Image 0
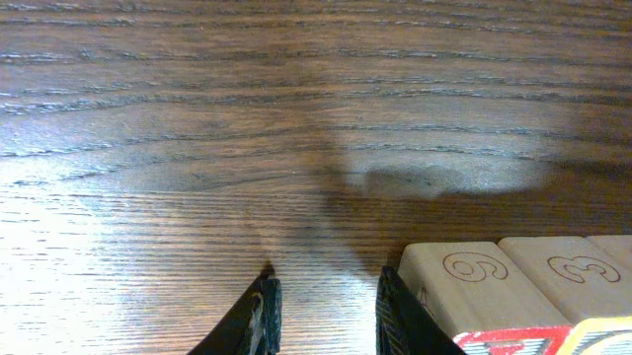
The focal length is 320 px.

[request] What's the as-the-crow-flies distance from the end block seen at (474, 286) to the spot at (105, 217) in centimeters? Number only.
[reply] 9.7
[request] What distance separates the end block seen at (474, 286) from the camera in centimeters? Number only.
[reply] 8.5
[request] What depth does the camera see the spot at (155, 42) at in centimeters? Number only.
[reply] 6.3
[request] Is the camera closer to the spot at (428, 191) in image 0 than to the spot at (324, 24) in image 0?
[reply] No.
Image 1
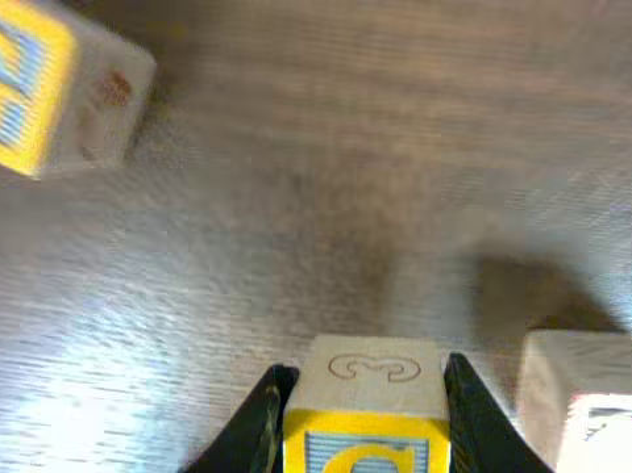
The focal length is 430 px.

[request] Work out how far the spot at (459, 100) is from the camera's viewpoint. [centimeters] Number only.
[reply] 10.2
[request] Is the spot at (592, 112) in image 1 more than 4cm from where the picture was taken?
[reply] Yes.
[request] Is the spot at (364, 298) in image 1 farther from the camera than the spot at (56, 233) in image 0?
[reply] Yes.
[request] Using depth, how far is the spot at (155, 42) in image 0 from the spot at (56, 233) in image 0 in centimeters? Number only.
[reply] 5.7
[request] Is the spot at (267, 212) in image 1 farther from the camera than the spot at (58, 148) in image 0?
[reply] Yes.
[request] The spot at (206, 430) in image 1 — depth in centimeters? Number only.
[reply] 13.5
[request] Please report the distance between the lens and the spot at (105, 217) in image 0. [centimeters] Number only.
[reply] 8.0
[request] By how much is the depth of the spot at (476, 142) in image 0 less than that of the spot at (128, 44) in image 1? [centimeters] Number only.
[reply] 2.9
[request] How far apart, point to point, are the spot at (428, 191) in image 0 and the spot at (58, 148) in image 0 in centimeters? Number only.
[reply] 9.1
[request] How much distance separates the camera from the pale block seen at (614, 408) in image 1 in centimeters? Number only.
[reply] 8.3
